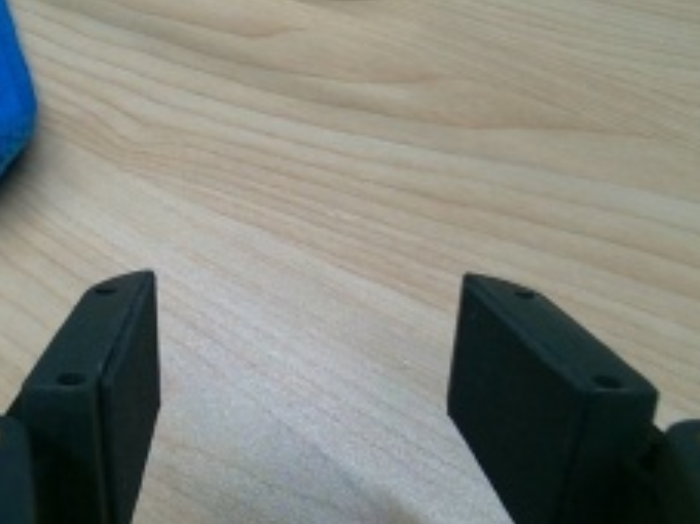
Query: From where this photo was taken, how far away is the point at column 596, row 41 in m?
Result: The camera sees the point at column 596, row 41 at a depth of 0.229 metres.
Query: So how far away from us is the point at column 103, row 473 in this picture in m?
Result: The point at column 103, row 473 appears at a camera distance of 0.069 metres.
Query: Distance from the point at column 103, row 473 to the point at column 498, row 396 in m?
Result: The actual distance between the point at column 498, row 396 and the point at column 103, row 473 is close to 0.051 metres.
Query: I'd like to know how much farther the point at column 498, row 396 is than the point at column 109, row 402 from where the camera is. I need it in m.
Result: Relative to the point at column 109, row 402, the point at column 498, row 396 is further back by 0.021 metres.
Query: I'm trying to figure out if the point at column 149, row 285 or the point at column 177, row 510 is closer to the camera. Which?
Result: Depth-wise, of the point at column 149, row 285 and the point at column 177, row 510, the nearer is the point at column 149, row 285.
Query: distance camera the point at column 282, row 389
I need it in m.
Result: From the look of it, the point at column 282, row 389 is 0.136 metres from the camera.
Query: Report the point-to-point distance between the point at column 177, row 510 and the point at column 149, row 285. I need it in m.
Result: The point at column 177, row 510 and the point at column 149, row 285 sit about 0.048 metres from each other.
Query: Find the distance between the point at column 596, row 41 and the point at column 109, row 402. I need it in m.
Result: The segment joining the point at column 596, row 41 and the point at column 109, row 402 has a length of 0.208 metres.
